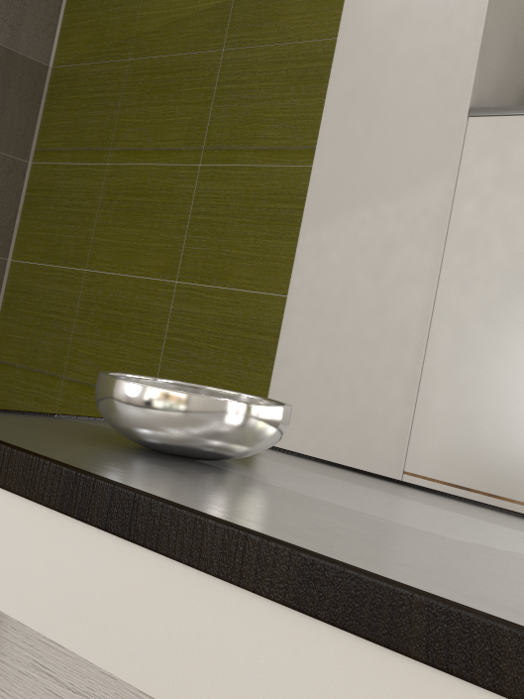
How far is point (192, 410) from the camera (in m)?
1.369
